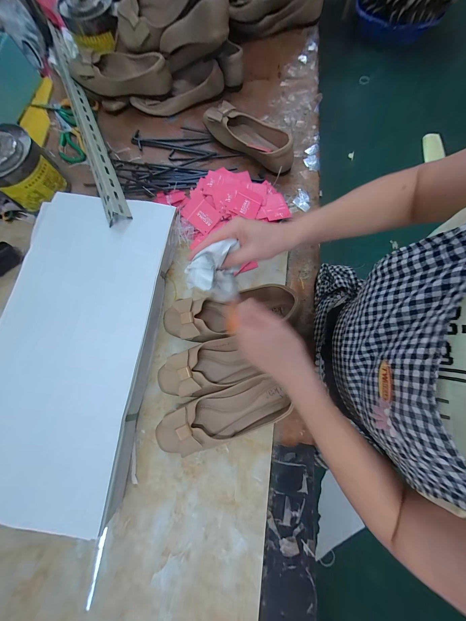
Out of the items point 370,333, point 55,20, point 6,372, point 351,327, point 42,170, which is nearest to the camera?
point 370,333

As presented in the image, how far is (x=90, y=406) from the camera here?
1.330 feet

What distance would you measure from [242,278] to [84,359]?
36.5cm

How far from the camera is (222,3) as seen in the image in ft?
1.367

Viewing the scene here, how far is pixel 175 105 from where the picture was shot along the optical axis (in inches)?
22.72

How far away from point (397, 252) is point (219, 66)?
2.223 ft

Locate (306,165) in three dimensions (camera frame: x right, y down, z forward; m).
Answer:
(0.187, -0.368, 0.542)

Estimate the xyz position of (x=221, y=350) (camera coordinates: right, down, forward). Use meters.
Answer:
(-0.022, 0.075, 0.402)

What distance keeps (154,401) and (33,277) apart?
13.46 inches

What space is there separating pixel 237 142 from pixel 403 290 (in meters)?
0.508

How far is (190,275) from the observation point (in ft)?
0.996

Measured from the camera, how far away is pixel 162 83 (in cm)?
52.6

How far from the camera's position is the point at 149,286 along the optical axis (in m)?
0.505

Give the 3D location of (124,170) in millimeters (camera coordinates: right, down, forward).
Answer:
(-277, -360, 547)

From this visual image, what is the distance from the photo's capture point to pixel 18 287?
1.368 ft

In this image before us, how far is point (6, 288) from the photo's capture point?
459 millimetres

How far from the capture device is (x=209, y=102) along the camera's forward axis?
58.9 centimetres

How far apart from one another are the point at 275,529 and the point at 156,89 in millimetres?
974

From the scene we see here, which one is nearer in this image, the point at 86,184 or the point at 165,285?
the point at 165,285

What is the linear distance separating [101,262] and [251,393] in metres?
0.416

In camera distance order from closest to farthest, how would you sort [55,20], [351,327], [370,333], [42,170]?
1. [370,333]
2. [351,327]
3. [42,170]
4. [55,20]

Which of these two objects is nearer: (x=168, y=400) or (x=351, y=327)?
(x=351, y=327)

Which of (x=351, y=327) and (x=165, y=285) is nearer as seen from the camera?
(x=351, y=327)
